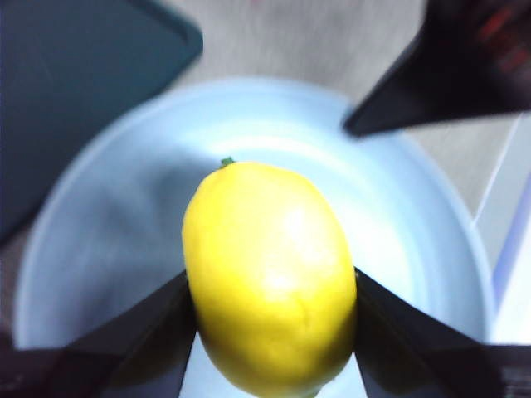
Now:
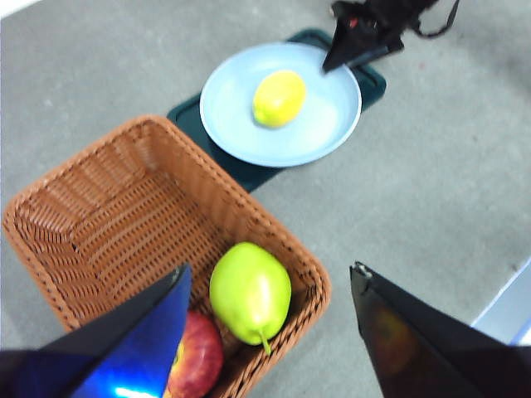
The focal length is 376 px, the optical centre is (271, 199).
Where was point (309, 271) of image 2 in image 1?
out of view
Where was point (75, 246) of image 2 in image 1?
out of view
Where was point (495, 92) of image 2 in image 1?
[362, 26]
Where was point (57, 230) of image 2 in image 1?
out of view
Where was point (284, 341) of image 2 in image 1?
out of view
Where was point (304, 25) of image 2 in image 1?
out of view
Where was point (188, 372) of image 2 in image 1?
out of view
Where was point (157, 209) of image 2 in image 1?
out of view
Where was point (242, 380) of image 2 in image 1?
out of view
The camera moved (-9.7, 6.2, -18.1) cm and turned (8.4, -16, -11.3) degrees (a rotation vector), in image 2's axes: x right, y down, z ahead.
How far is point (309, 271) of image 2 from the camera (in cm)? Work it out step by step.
Match in image 1: out of view, so can't triangulate
Depth ≈ 33.8 cm
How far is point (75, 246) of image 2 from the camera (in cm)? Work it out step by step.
Match in image 1: out of view, so can't triangulate
Depth ≈ 41.2 cm
